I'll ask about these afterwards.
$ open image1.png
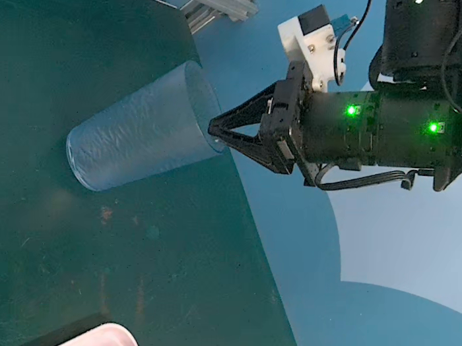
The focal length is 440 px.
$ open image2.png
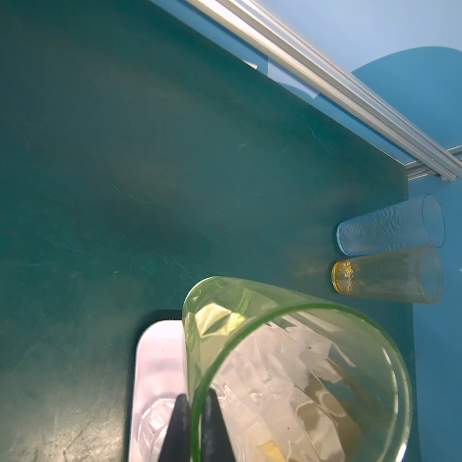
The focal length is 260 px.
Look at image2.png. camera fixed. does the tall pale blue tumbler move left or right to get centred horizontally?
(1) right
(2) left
2
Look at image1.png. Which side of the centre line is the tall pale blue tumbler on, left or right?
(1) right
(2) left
2
